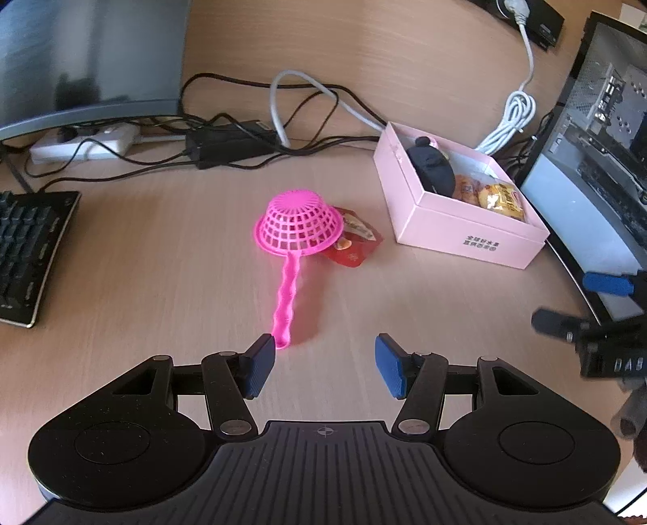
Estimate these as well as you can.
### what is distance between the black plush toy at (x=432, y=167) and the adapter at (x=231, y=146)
Straight-line distance, the black plush toy at (x=432, y=167) to the adapter at (x=231, y=146): 23 cm.

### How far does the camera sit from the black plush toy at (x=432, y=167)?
The z-distance from the camera to the black plush toy at (x=432, y=167) is 30 cm.

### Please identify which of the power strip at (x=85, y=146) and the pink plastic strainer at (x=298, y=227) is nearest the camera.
Of the power strip at (x=85, y=146) and the pink plastic strainer at (x=298, y=227), the camera is closer to the pink plastic strainer.

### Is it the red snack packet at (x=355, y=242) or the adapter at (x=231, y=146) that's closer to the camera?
Looking at the red snack packet at (x=355, y=242) and the adapter at (x=231, y=146), what sits nearer the lens is the red snack packet.

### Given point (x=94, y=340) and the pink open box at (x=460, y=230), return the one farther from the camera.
Between point (x=94, y=340) and the pink open box at (x=460, y=230), the object deeper in the scene is the pink open box at (x=460, y=230).

